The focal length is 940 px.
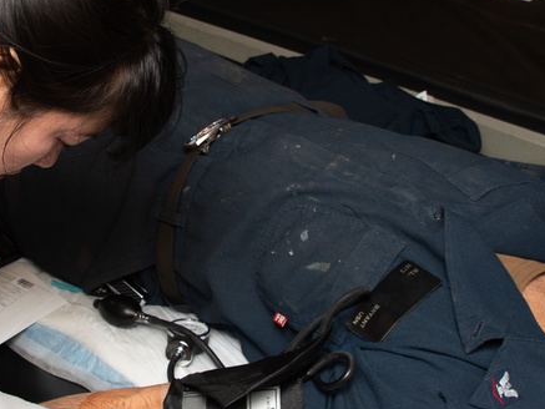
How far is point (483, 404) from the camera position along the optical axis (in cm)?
132

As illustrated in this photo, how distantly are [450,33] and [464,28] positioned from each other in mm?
47

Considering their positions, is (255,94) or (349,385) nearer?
(349,385)

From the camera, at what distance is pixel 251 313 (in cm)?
149

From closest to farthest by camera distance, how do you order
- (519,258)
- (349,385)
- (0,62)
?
1. (0,62)
2. (349,385)
3. (519,258)

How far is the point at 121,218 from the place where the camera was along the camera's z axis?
1.65m

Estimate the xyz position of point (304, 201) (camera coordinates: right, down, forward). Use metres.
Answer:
(0.05, 0.00, 1.55)

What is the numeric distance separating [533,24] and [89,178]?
53.9 inches

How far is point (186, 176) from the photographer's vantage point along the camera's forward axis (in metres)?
1.64

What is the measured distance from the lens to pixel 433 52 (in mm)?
2392

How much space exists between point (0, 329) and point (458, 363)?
0.77 m

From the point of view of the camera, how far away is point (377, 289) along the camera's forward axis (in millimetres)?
1438

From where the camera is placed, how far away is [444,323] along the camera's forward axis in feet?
4.61

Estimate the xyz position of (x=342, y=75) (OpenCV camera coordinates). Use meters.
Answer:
(0.16, -0.30, 2.24)

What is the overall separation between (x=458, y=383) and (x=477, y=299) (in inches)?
5.4

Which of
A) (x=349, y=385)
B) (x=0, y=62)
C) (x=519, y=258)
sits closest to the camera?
(x=0, y=62)

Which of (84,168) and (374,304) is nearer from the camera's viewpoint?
(374,304)

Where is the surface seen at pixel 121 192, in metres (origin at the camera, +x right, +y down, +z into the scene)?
(-0.27, -0.02, 1.66)

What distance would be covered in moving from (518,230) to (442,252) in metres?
0.16

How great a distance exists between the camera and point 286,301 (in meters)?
1.46

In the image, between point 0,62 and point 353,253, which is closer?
point 0,62

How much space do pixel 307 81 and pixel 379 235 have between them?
82 centimetres

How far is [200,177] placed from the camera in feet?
5.38
